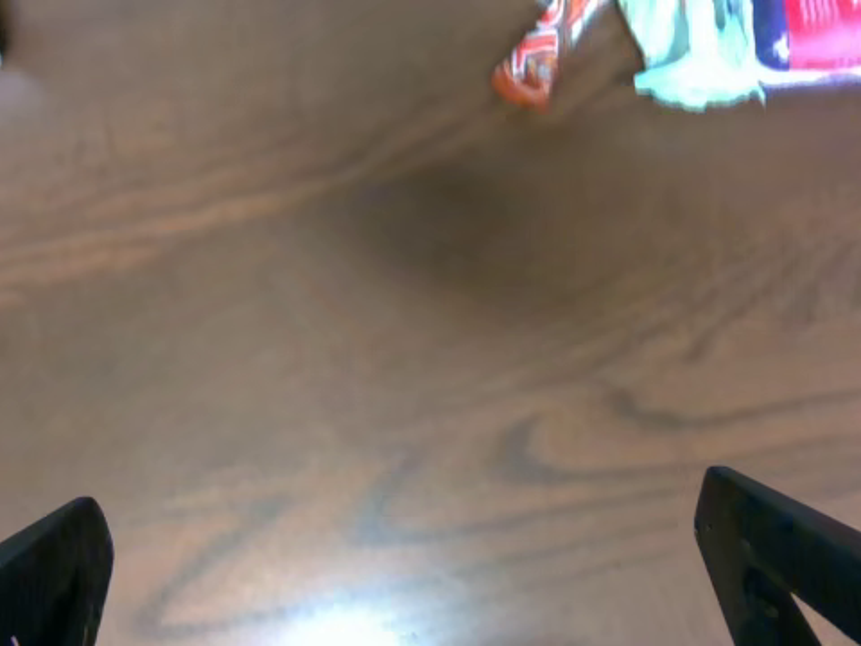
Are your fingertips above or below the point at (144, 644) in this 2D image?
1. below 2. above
2. above
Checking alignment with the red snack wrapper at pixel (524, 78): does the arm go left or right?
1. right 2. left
1. right
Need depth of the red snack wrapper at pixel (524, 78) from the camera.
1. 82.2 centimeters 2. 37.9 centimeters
2. 37.9 centimeters
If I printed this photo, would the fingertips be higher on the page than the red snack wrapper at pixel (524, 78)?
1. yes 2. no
2. no
